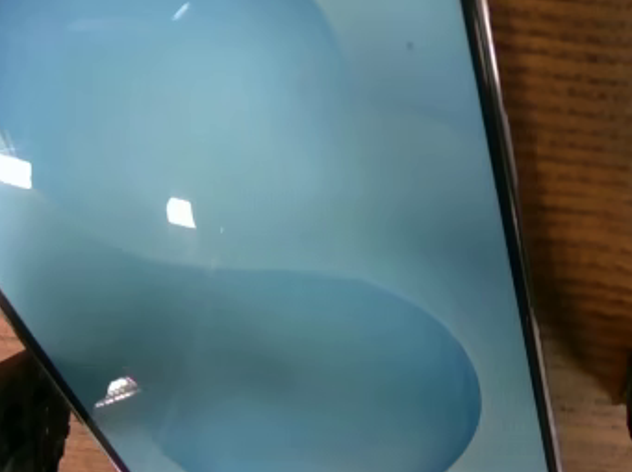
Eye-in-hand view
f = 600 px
**Question:** how far to the phone from gripper tips in each direction
(a) left: 1 inch; up: 2 inches; back: 0 inches (b) right: 1 inch; down: 2 inches; back: 0 inches (c) right: 1 inch; up: 2 inches; back: 0 inches (d) left: 1 inch; down: 2 inches; back: 0 inches
**Answer:** (a)

